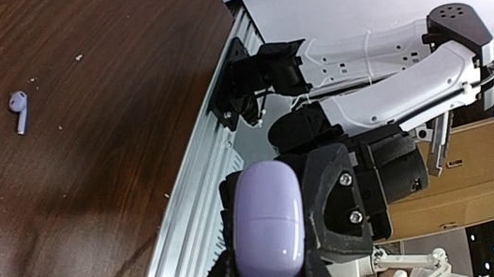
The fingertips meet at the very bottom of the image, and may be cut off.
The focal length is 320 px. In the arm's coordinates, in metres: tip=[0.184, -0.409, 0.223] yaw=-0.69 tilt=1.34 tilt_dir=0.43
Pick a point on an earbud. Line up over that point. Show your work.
Earbud: at (19, 97)
Where the gripper would land: (22, 247)
Error right in the picture ~ -0.050 m
Error up in the picture ~ 0.109 m
Picture right, in the arm's axes = (cos(yaw), sin(yaw)) = (cos(-0.69), sin(-0.69)) = (0.771, -0.637)
Picture up, in the arm's axes = (-sin(yaw), cos(yaw)) = (0.637, 0.771)
Move = error right * picture right + error up * picture up = -0.050 * (0.771, -0.637) + 0.109 * (0.637, 0.771) = (0.031, 0.116) m
Goal = tip + move = (0.184, -0.409) + (0.031, 0.116) = (0.215, -0.293) m
Distance to move = sqrt(0.031**2 + 0.116**2) = 0.120 m
Lined up to begin with (within 0.02 m)? 0.120 >= 0.02, so no
